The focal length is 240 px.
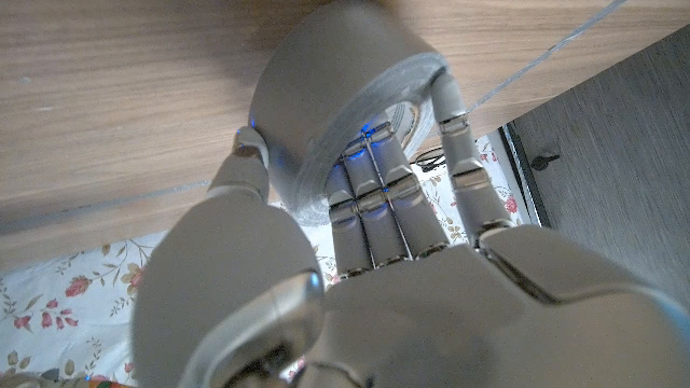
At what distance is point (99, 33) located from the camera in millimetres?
108

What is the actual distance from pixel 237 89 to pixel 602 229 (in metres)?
1.996

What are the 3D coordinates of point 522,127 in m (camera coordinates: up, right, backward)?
(0.452, 1.243, -1.633)

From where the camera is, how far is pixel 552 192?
1.573m

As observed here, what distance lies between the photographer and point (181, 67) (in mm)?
139

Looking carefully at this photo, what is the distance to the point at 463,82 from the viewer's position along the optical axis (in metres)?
0.268

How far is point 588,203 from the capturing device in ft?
4.594

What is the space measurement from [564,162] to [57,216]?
207.4 cm

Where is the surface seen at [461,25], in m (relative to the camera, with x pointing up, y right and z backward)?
(0.117, 0.089, -0.175)

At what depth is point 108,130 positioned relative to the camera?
0.172m

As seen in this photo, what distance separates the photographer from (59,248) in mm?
430

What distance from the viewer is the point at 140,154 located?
0.216 metres

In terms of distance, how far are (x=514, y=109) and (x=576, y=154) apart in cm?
141.6

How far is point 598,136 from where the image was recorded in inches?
50.08

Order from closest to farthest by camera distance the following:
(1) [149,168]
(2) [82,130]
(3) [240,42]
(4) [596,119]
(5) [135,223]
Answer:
(3) [240,42]
(2) [82,130]
(1) [149,168]
(5) [135,223]
(4) [596,119]

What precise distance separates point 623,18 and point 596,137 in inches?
59.70

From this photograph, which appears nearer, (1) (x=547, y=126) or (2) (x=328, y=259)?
(2) (x=328, y=259)

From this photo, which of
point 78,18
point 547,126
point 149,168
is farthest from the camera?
point 547,126

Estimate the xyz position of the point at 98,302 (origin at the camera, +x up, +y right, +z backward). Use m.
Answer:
(-0.198, -0.507, -0.506)

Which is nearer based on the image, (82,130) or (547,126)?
(82,130)

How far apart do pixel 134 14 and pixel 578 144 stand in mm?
1933

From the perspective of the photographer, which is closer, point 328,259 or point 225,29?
point 225,29

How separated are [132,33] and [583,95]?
1.874 metres
